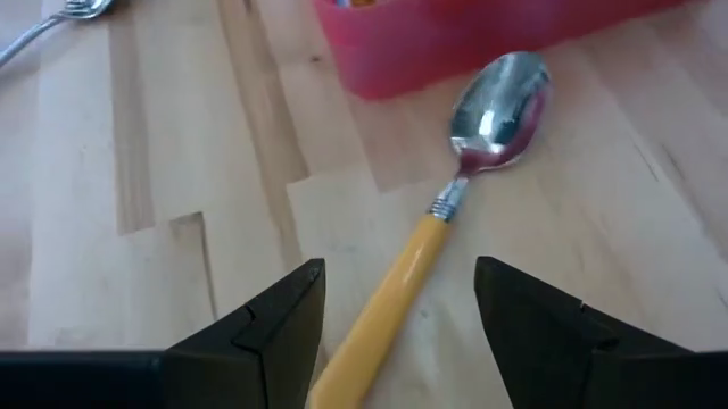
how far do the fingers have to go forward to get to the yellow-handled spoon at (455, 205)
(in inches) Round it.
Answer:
Approx. 3 in.
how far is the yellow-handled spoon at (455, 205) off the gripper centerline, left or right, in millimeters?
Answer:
31 mm right.
